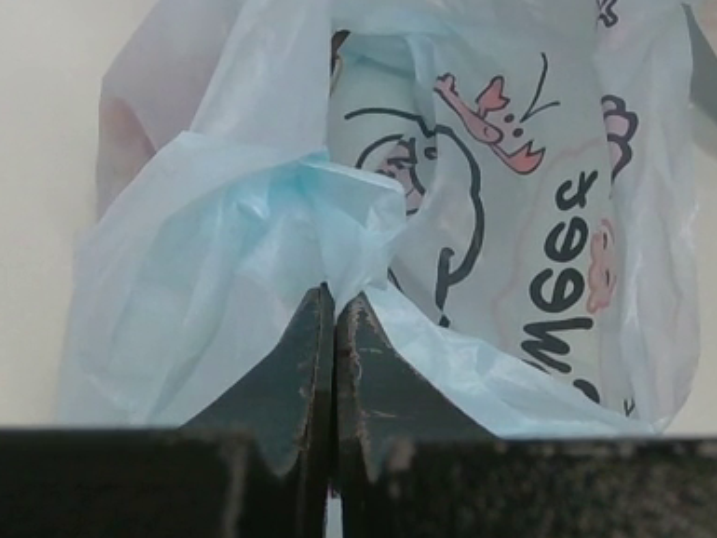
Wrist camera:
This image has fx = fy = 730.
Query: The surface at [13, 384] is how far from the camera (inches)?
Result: 16.4
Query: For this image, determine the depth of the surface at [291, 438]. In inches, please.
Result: 3.1
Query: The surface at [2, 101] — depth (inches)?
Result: 19.4
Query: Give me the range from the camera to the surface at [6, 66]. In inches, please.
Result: 19.9
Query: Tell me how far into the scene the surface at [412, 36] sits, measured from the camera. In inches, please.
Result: 15.7
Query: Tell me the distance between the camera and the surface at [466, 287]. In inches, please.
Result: 14.1
